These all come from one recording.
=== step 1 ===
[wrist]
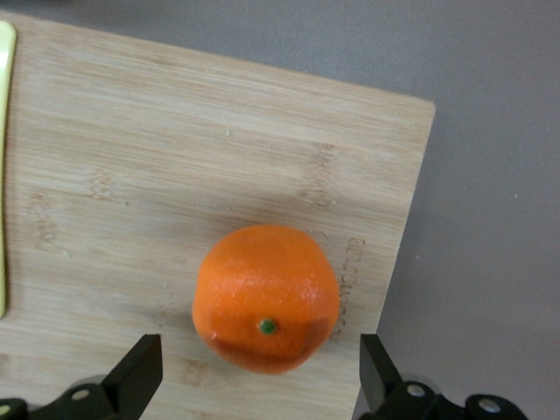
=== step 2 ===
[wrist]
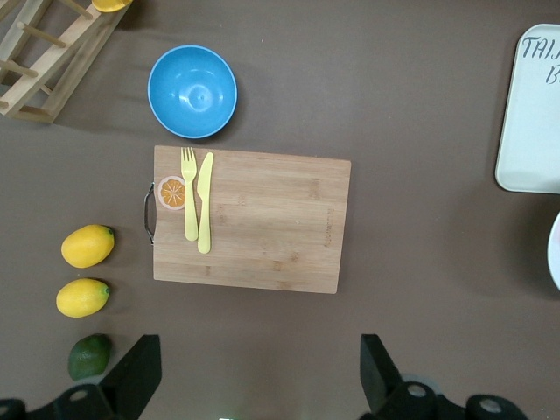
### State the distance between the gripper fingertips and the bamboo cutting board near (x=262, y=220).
42.4 cm.

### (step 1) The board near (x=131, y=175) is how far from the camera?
19.4 cm.

